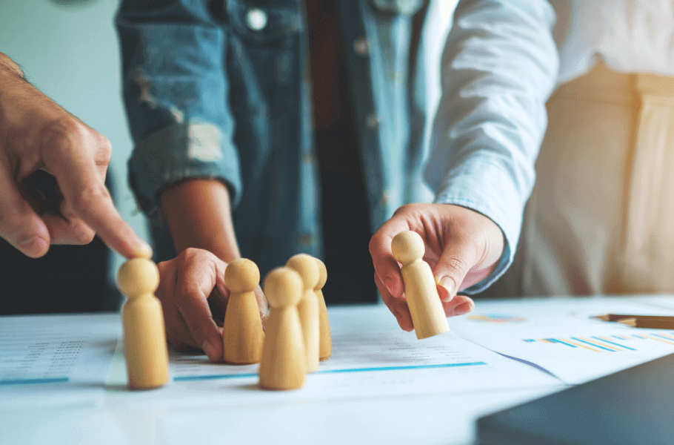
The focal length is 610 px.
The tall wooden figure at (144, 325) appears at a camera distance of 31 cm.
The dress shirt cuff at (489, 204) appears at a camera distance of 50 cm.
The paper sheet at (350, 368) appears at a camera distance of 36 cm.
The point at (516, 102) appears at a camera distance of 61 cm.
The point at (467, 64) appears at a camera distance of 64 cm.
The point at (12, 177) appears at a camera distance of 35 cm.
